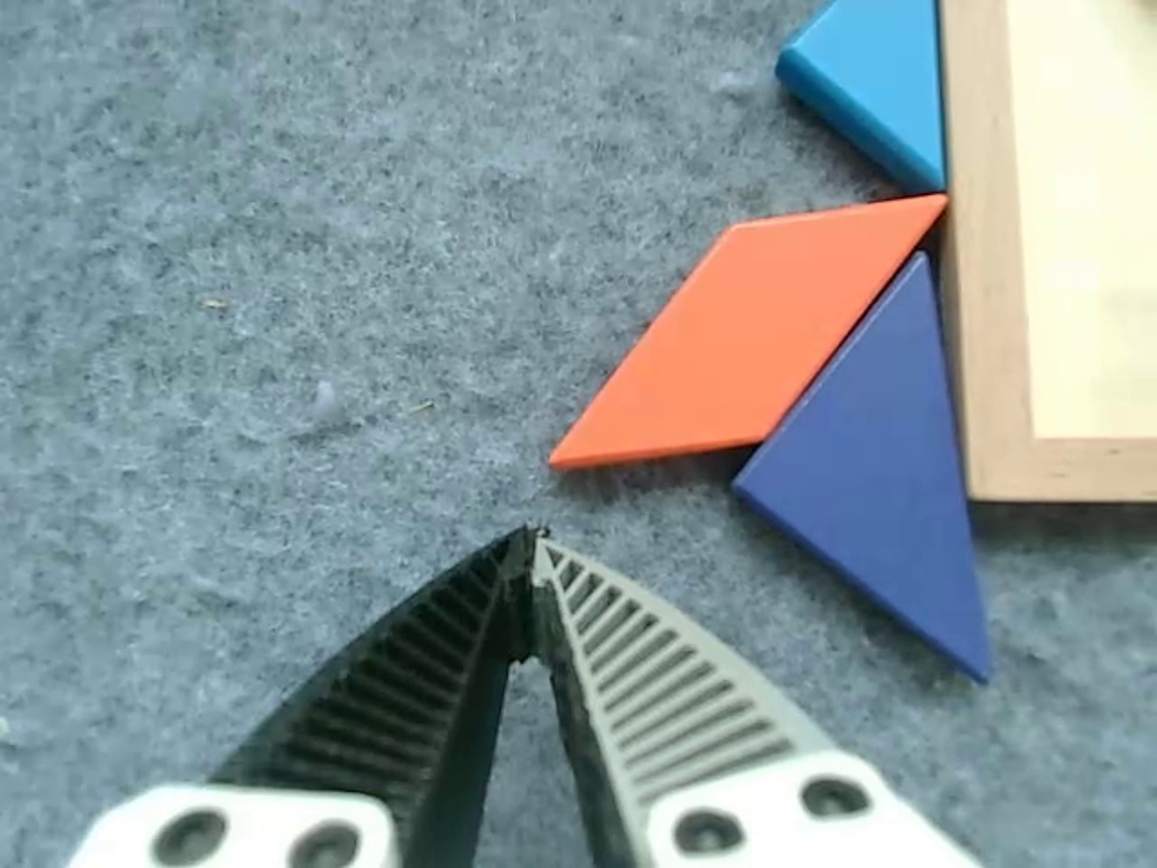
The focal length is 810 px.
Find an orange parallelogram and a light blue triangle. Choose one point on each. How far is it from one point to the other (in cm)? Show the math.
Orange parallelogram: at (751, 333), depth ≈ 12.6 cm
Light blue triangle: at (886, 82), depth ≈ 12.8 cm
Offset across the image ≈ 4.5 cm
Depth offset = 12.8 - 12.6 = 0.2 cm
Total distance = √(offset across the image² + depth offset²) = √(4.5² + 0.2²) = 4.5 cm
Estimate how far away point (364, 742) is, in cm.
8.7
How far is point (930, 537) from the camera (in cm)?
12.1
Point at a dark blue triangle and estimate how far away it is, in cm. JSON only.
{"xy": [886, 490], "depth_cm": 12.2}
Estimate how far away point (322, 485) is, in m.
0.141
